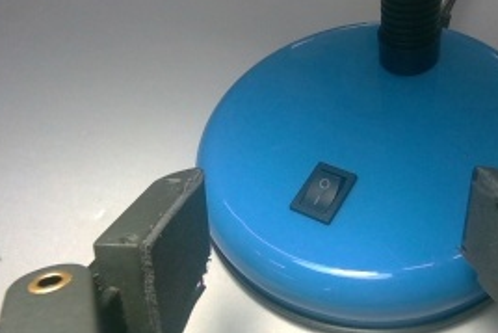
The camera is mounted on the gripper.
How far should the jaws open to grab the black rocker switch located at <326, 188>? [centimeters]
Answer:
~1.4 cm
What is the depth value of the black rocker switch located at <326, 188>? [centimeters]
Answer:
~13.6 cm
